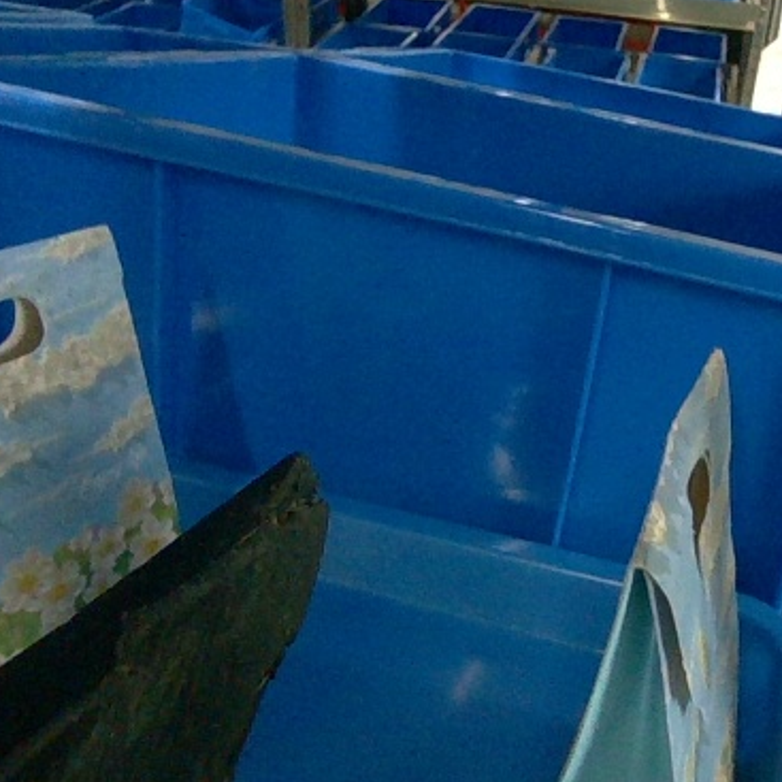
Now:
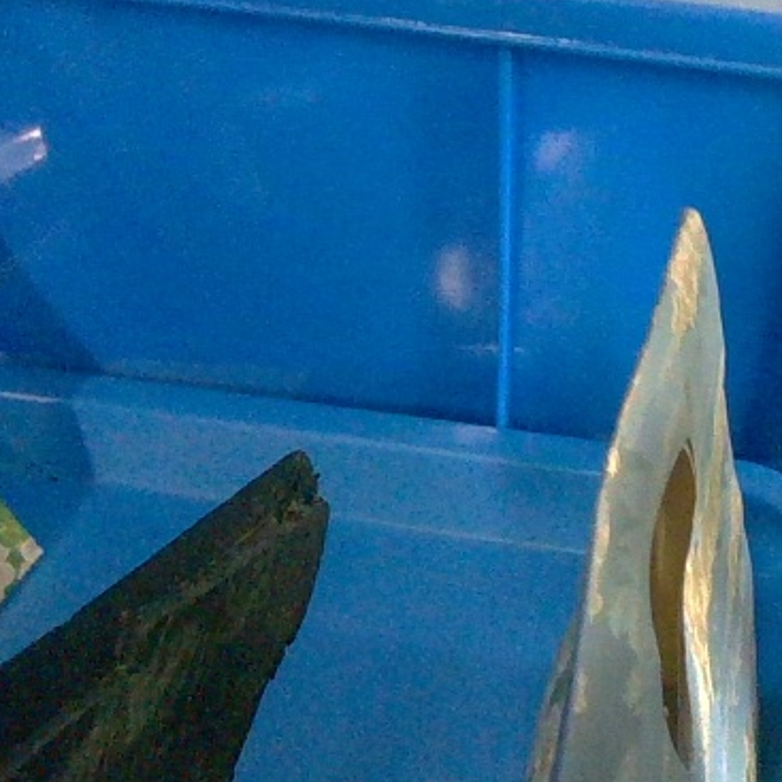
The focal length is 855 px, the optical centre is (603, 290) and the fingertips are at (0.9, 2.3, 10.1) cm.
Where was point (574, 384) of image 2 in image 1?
[617, 526]
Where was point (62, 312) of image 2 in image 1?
[245, 424]
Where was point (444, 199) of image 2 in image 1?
[543, 369]
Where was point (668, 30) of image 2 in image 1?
[708, 263]
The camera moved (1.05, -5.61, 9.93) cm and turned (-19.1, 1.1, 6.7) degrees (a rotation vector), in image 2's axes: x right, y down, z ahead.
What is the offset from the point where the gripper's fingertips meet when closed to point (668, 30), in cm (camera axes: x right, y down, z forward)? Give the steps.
Match in image 1: (708, 263)
Lens distortion: small
Without the rotation = (708, 263) rotated by (19.1, -1.1, -6.7) degrees = (677, -48)
Parallax in y = -48 − 30 = -78 px
Pixels from centre = -48 − 290 = -338 px
Depth = (focal length × move down − pixels from centre × move ahead) / parallax = (855 × (-5.61) − (-338) × 9.93) / (-78) = (-4796.55 − (-3356.34)) / (-78) = -1440.21 / (-78) = 18.5 cm
Right of the camera = (x − centre x) × depth / focal length = (668 − 603) × 18.5 / 855 = 1.4 cm
Down from the camera = (y − centre y) × depth / focal length = (30 − 290) × 18.5 / 855 = -5.6 cm
From the fingertips = (right, down, depth) − fingertips = (1.4, -5.6, 18.5) − (0.9, 2.3, 10.1) = (0.5, -7.9, 8.4) cm
Between the fingers? no
